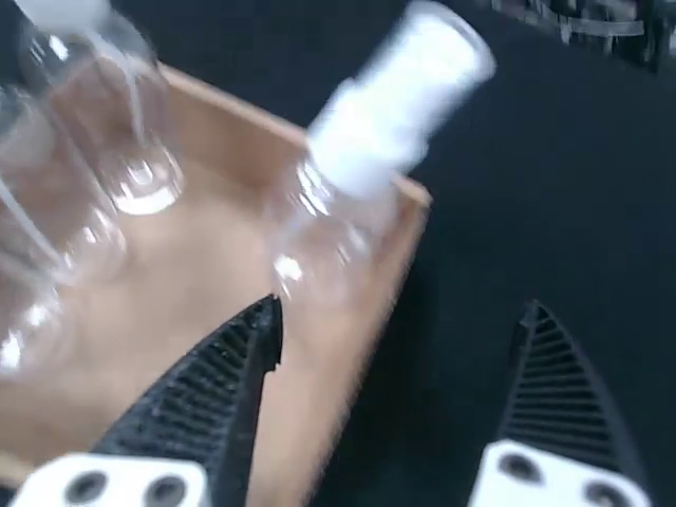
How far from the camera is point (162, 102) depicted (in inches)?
7.62

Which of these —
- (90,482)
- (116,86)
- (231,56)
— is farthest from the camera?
(231,56)

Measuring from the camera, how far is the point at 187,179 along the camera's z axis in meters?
0.232

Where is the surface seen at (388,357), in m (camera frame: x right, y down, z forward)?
(0.025, 0.049, 0.215)

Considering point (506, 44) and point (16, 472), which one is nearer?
point (16, 472)

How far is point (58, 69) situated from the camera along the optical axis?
146mm

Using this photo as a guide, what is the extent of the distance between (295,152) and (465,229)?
0.327 feet

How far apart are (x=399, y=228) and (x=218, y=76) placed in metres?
0.134

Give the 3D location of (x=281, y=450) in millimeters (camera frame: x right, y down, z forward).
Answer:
(-20, 81, 193)

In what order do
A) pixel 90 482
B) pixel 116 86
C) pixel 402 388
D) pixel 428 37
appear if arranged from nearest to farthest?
pixel 90 482, pixel 428 37, pixel 116 86, pixel 402 388

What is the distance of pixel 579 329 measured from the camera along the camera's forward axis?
0.762 ft

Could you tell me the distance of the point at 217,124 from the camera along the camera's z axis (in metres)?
0.202

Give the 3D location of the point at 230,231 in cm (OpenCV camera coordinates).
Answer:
(-4.7, -0.7, 22.4)

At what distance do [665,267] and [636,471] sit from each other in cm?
21.7

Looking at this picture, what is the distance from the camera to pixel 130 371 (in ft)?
0.649

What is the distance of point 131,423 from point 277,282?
13.2 cm

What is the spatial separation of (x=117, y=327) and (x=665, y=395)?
25.1 cm

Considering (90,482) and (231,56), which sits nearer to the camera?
(90,482)

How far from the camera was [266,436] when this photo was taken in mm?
194

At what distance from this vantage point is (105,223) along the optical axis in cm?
21.7

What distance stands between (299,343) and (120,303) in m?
0.079

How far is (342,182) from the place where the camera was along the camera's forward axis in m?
0.143

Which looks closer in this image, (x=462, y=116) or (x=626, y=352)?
(x=626, y=352)
